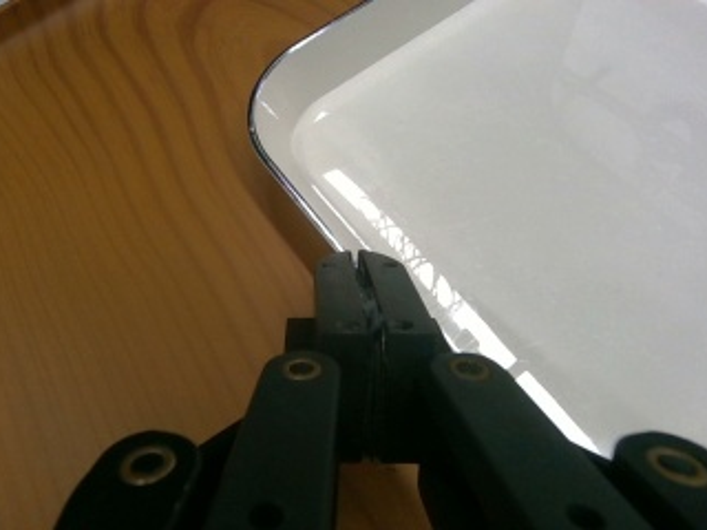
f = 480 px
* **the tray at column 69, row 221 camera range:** 14.8 cm
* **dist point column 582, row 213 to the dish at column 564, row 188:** 0.8 cm
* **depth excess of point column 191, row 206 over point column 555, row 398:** 3.3 cm
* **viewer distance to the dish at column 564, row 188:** 13.5 cm
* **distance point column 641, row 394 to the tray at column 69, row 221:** 16.6 cm
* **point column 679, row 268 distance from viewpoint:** 12.3 cm
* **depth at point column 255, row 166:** 15.0 cm
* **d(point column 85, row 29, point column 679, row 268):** 22.2 cm
